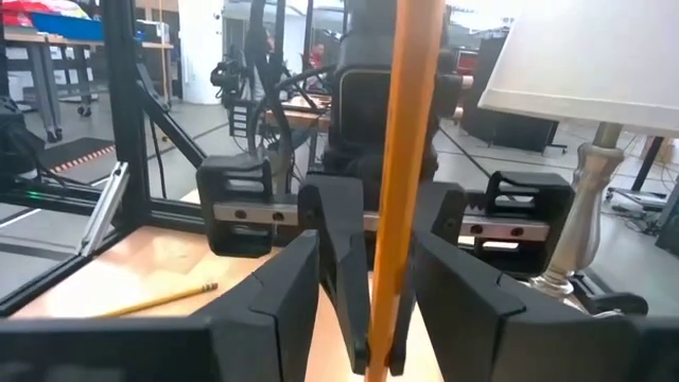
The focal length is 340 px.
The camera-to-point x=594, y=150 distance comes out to 13.7 inches.
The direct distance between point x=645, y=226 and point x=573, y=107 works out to 146.9 inches.
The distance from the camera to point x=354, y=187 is 6.6 inches.
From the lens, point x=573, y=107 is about 10.7 inches away.
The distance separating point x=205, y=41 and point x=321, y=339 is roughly 185.6 inches.
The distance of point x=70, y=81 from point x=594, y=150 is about 180.3 inches.
